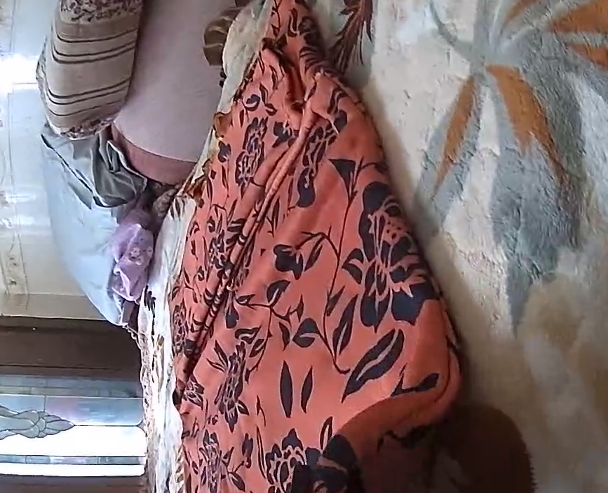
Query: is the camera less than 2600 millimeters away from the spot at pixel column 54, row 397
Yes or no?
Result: Yes.
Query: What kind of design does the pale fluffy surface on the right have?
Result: It has large leaf-like or petal-like shapes in grey-blue and rusty orange.
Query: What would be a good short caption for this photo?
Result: Floral cloth laid on a soft blanket
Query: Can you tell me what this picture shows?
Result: A sideways view of an orange fabric with dark flowers lying on a pale patterned furry surface, with pillows or bundled cloth and a bright window-like panel behind it.
